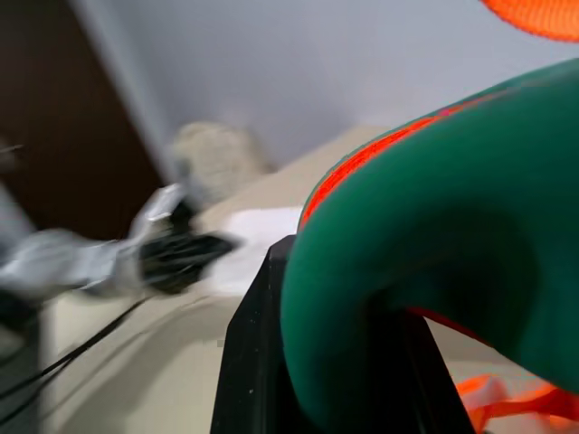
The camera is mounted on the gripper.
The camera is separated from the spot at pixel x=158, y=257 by 13.4 inches.
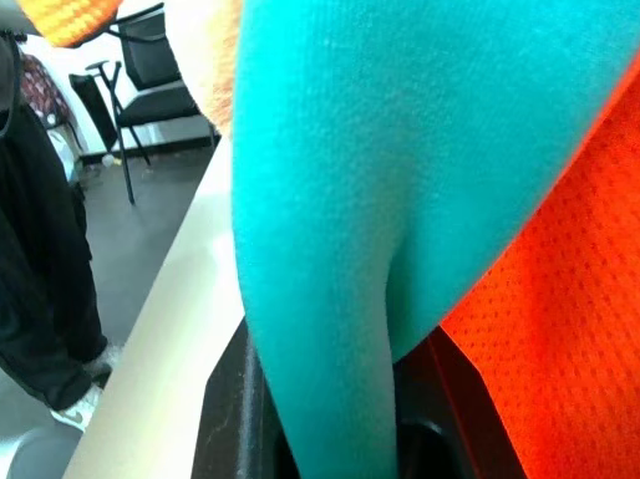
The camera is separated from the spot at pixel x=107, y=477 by 9.2 inches.
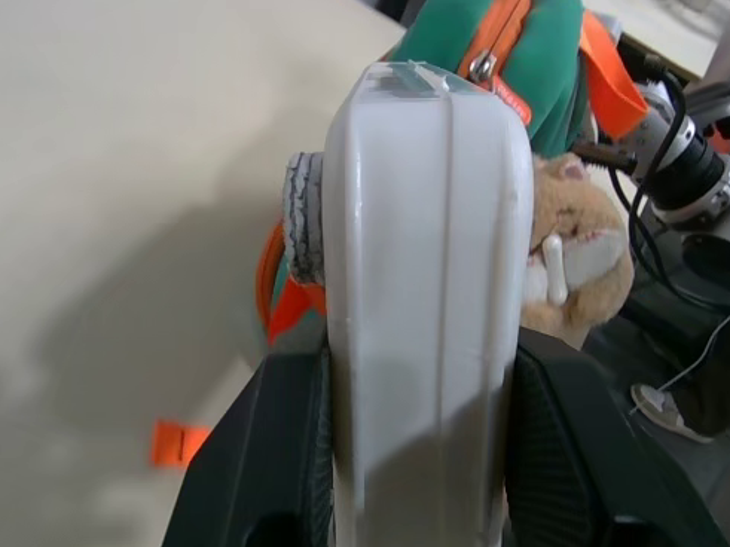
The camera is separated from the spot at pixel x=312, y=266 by 3.5 inches.
